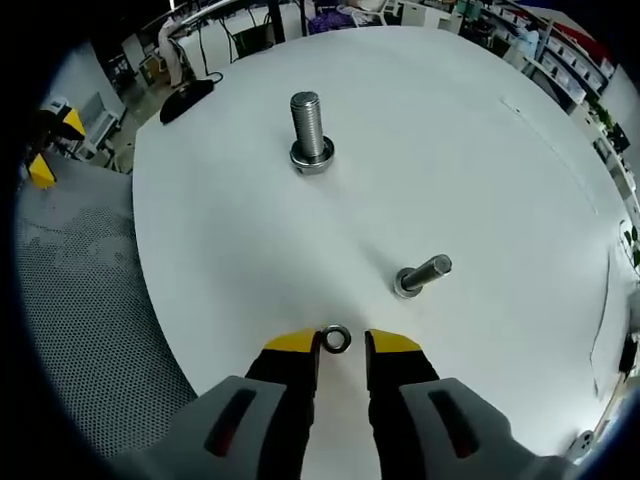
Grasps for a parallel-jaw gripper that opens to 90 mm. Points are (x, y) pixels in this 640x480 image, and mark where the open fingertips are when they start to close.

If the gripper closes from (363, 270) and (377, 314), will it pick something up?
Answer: No

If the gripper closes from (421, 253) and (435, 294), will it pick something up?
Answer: Yes

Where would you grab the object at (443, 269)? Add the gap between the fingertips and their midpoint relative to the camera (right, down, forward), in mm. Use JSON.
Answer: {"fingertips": [[414, 232], [417, 325]], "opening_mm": 51, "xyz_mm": [44, 20, 105]}

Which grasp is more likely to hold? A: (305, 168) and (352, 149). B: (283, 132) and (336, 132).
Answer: B

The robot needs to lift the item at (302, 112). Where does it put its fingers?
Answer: [[271, 134], [348, 131]]

